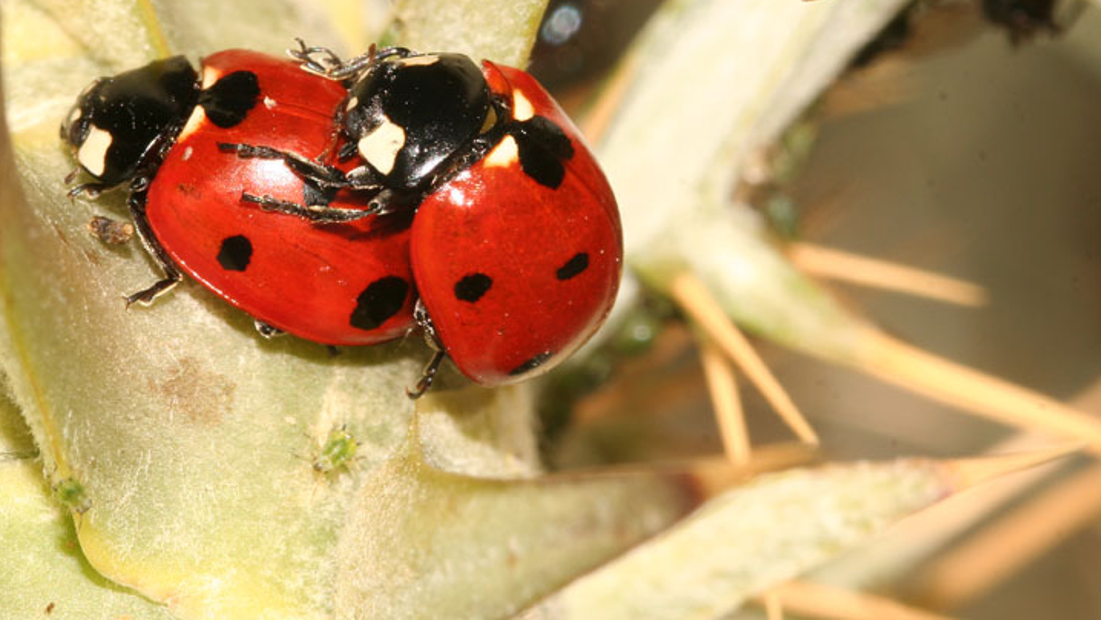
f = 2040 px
Determine the physical width of the mating ladybug pair seen at (365, 197).

Roughly 0.6 centimeters

What is the maximum extent of the mating ladybug pair seen at (365, 197)?

Roughly 1.1 centimeters

The mating ladybug pair seen at (365, 197) to the ladybug seen at (471, 204), how far?

Roughly 0.2 centimeters

